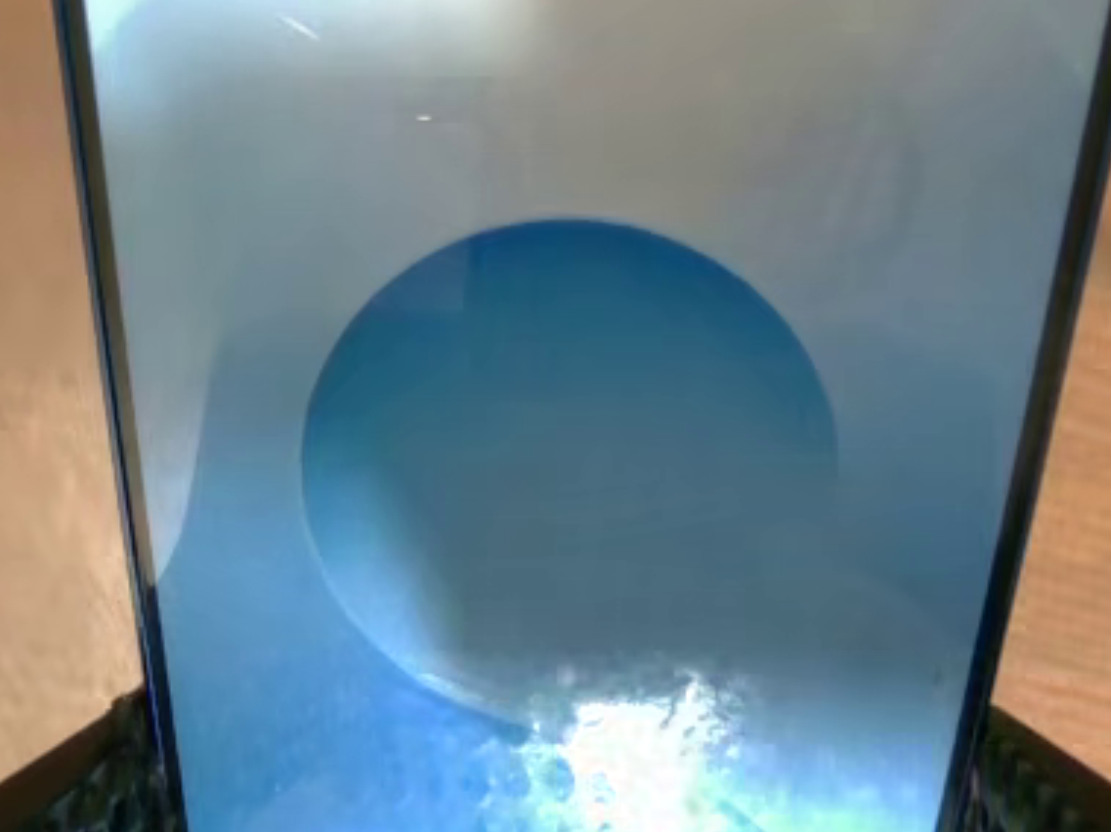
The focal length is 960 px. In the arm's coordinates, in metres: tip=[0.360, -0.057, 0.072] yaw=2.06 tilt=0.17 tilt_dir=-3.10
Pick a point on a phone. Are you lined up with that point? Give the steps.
Phone: pixel (587, 429)
Going straight down, the gripper lands at: (555, 765)
Offset right in the image ≈ 0.002 m
Offset up in the image ≈ 0.038 m
Image right, in the arm's axes = (cos(yaw), sin(yaw)) = (cos(2.06), sin(2.06)) = (-0.470, 0.883)
Image up, in the arm's axes = (-sin(yaw), cos(yaw)) = (-0.883, -0.470)
Move = offset right × image right + offset up × image up = 0.002 × (-0.470, 0.883) + 0.038 × (-0.883, -0.470) = (-0.034, -0.016) m
New position = tip + move = (0.360, -0.057) + (-0.034, -0.016) = (0.326, -0.073) m
Distance to move = √((-0.034)² + (-0.016)²) = 0.038 m
Lined up (within 0.02 m)? 0.038 ≥ 0.02, so no
